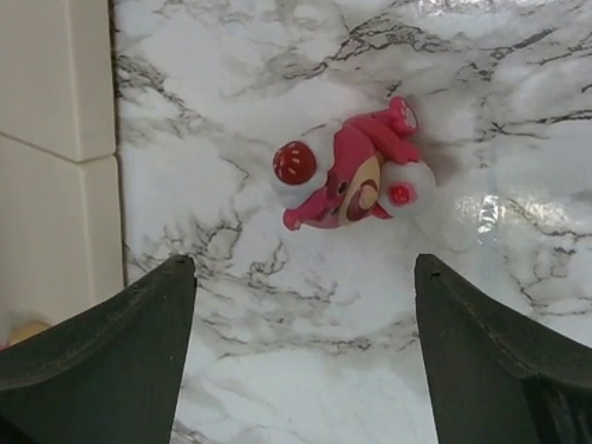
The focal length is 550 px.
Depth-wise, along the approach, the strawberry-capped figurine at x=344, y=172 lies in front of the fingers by 1.4 in.
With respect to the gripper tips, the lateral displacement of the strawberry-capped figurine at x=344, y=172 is 0.5 in to the right.
